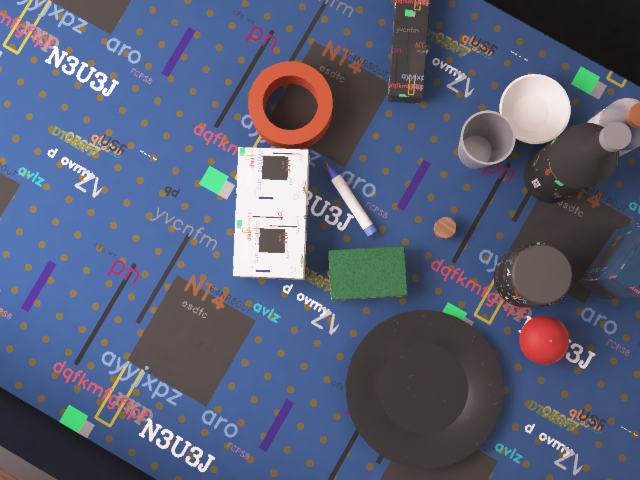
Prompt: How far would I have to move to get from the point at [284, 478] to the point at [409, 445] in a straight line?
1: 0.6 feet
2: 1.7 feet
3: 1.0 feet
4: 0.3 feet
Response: 1

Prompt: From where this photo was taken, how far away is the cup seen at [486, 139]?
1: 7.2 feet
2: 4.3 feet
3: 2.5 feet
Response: 2

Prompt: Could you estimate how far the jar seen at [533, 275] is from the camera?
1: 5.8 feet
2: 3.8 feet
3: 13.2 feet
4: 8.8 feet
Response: 2

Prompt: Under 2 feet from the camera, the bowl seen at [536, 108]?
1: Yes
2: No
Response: 2

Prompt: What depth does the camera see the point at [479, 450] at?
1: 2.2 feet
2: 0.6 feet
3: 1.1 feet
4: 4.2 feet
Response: 4

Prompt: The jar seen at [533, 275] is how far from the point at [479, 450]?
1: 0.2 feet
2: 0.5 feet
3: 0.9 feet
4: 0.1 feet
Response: 3

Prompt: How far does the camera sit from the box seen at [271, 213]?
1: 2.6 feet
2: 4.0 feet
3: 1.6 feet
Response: 2

